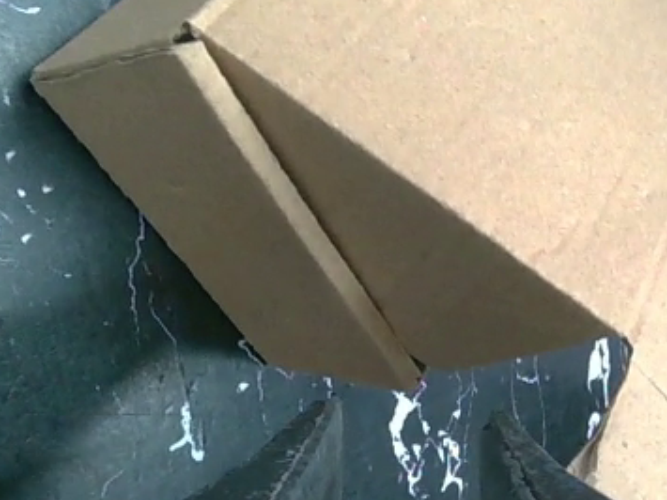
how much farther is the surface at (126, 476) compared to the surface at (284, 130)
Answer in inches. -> 1.7 inches.
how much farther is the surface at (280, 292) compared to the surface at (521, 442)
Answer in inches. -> 2.0 inches.
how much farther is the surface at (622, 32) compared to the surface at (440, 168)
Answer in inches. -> 1.3 inches.
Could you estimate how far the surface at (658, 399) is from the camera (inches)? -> 4.7 inches.
